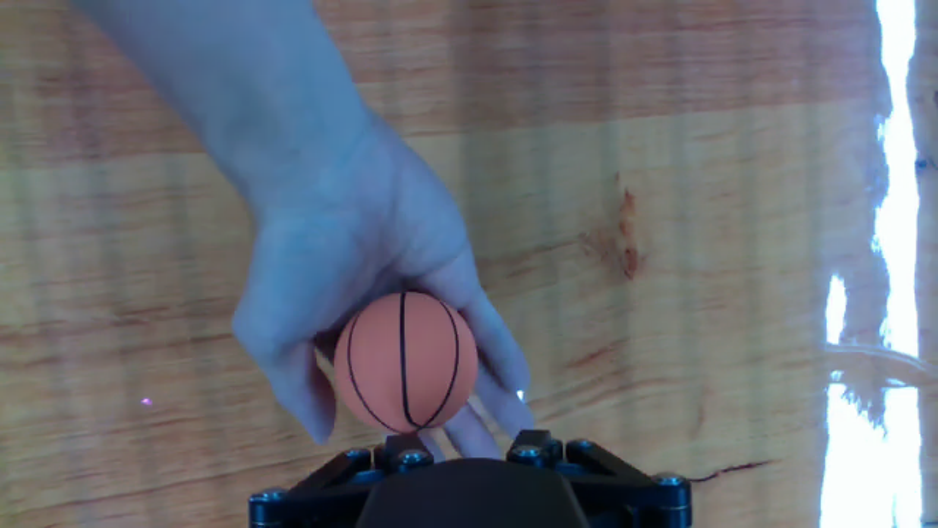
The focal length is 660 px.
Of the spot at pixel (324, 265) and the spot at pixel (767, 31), the spot at pixel (324, 265) is higher.
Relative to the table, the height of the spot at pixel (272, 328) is 153 mm.
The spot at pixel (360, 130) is 154 mm above the table.
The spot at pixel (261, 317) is 153 mm above the table.
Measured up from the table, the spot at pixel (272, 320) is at 154 mm.
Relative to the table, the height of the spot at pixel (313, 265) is 157 mm.
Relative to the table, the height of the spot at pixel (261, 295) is 154 mm.
